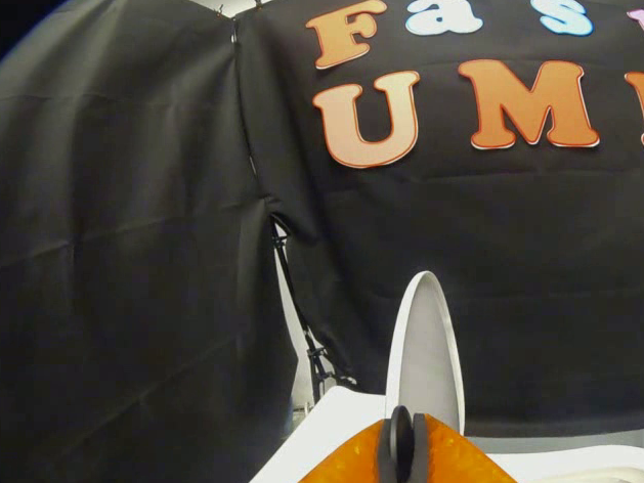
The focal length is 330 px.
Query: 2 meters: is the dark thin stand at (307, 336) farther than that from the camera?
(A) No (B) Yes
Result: A
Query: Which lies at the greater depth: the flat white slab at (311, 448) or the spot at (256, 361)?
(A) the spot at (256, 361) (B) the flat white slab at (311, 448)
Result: A
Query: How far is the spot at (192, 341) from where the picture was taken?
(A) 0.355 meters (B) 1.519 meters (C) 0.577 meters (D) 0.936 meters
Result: D
